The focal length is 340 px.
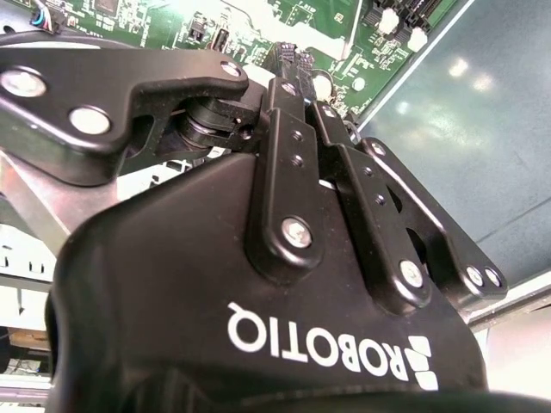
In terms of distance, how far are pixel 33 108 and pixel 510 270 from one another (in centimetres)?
14.9

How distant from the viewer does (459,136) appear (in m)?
0.159

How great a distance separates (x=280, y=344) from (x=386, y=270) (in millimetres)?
30

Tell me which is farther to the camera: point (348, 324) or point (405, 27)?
point (405, 27)

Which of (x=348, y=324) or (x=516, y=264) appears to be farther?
(x=516, y=264)

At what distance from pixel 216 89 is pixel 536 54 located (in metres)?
0.128

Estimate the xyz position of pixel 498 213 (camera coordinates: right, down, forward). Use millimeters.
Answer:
(87, 3, 131)

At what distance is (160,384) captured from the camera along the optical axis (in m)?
0.048

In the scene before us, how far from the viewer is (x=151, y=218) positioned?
0.067 m

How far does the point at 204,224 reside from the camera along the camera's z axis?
2.85 inches

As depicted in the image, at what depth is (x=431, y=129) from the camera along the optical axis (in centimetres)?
17.5

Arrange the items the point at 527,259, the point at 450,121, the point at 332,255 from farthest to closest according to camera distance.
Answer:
the point at 450,121 → the point at 527,259 → the point at 332,255

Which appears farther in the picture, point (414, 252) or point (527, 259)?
point (527, 259)

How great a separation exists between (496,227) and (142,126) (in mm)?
132

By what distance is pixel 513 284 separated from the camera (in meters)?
0.115

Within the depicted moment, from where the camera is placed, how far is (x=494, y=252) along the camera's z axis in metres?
0.128

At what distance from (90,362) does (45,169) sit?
4.4 cm

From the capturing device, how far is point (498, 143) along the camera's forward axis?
139 mm

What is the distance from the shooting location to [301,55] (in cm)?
16.0

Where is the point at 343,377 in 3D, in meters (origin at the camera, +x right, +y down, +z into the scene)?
(0.013, 0.032, 0.062)

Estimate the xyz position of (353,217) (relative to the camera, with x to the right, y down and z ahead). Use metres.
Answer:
(0.022, 0.003, 0.094)

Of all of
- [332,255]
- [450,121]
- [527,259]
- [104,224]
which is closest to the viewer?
[104,224]

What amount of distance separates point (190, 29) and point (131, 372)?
181mm
